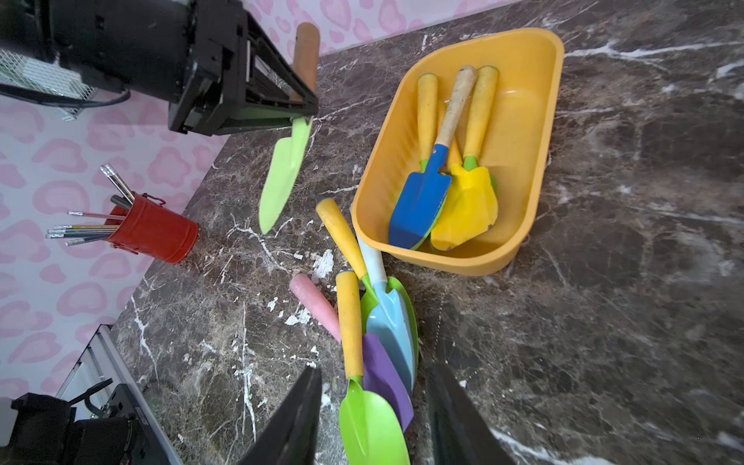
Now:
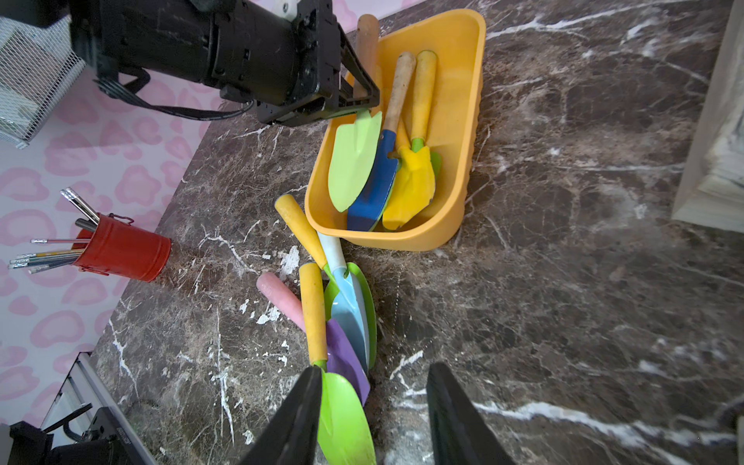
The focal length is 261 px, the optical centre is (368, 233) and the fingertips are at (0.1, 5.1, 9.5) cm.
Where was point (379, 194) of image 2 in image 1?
[427, 210]
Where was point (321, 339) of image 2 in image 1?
[359, 354]
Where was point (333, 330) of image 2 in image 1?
[370, 345]
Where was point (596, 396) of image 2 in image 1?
[665, 463]
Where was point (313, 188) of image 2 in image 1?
[362, 195]
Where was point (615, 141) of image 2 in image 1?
[698, 187]
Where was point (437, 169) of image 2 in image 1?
[496, 193]
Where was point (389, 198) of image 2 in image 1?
[439, 216]
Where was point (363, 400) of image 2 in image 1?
[404, 425]
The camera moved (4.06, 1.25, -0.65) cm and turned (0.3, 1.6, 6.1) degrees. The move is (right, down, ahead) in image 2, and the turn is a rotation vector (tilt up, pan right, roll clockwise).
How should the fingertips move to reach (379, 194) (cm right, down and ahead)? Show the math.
In image 1: (427, 210)
Lens distortion: small
With the camera's turn undone = (427, 210) rotated by (-0.3, -1.6, -6.1) degrees = (417, 206)
Shift in x = 417 - 379 = 38 px
Pixels from centre = 417 - 368 = 49 px
Depth = (focal length · move right - pixels from centre · move ahead) / shift = (261 · 4.06 - 49 · (-0.65)) / 38 = (1059.66 - (-31.85)) / 38 = 1091.51 / 38 = 28.7 cm
Right of the camera ≈ 1.2 cm
Down from the camera ≈ -4.0 cm
Offset = (right, down, depth) - fingertips = (1.2, -4.0, 28.7) - (0.1, 5.1, 9.5) = (1.1, -9.1, 19.2) cm
Between the fingers? no
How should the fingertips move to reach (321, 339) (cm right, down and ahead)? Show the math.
In image 1: (359, 354)
Lens distortion: small
With the camera's turn undone = (359, 354) rotated by (-0.3, -1.6, -6.1) degrees = (365, 356)
Shift in x = 365 - 321 = 44 px
Pixels from centre = 365 - 368 = -3 px
Depth = (focal length · move right - pixels from centre · move ahead) / shift = (261 · 4.06 - (-3) · (-0.65)) / 44 = (1059.66 - 1.95) / 44 = 1057.71 / 44 = 24.0 cm
Right of the camera ≈ -4.3 cm
Down from the camera ≈ 9.2 cm
Offset = (right, down, depth) - fingertips = (-4.3, 9.2, 24.0) - (0.1, 5.1, 9.5) = (-4.4, 4.1, 14.5) cm
Between the fingers? no
